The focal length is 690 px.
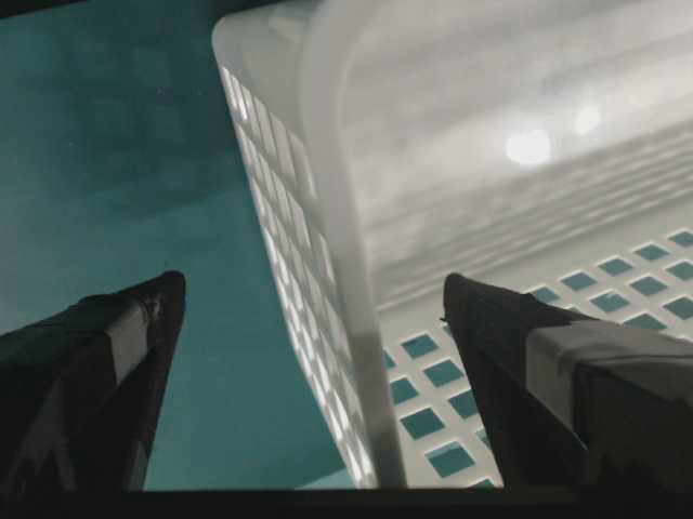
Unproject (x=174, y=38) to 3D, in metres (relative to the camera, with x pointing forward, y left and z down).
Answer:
(0.177, 0.041, -0.056)

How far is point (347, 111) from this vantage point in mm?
201

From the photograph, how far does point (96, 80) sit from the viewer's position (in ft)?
0.574

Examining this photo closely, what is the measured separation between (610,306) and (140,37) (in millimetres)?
161

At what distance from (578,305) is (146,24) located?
0.507ft

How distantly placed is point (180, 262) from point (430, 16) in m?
0.101

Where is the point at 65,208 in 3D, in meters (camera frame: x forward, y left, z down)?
(0.183, 0.072, -0.013)

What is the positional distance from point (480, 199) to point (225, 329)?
0.304ft

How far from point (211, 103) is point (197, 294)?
2.23 inches

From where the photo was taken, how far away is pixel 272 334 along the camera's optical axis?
21.9cm

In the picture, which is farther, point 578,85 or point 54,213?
point 578,85

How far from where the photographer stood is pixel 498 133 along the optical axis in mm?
221

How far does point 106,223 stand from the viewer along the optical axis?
0.189m

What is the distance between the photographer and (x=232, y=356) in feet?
0.712

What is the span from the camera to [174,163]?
7.45 inches

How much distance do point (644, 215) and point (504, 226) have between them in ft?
0.197

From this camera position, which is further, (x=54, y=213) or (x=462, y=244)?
(x=462, y=244)

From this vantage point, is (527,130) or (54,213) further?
(527,130)

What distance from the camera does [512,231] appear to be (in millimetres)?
237

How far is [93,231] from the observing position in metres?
0.188

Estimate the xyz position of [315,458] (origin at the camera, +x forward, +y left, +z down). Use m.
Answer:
(0.244, 0.007, 0.072)
